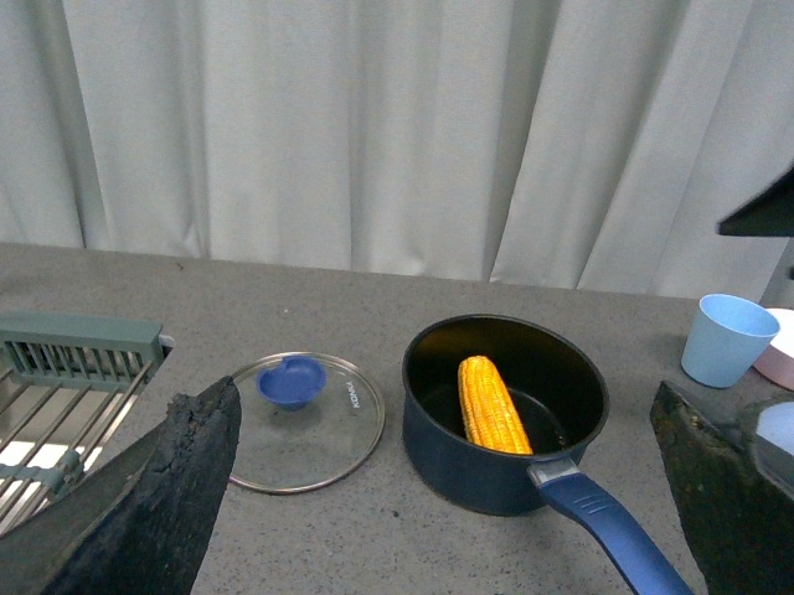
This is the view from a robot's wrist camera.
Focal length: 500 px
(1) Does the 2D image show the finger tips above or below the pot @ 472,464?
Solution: The finger tips appear above the pot @ 472,464 in the 2D image.
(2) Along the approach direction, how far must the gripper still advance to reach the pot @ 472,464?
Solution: 18.0 cm along the approach axis.
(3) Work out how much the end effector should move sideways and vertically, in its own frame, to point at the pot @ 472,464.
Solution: The alignment correction needed for the pot @ 472,464 in the gripper's frame is 4.6 cm to the right and 21.9 cm down.
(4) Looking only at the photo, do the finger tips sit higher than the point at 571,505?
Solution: Yes.
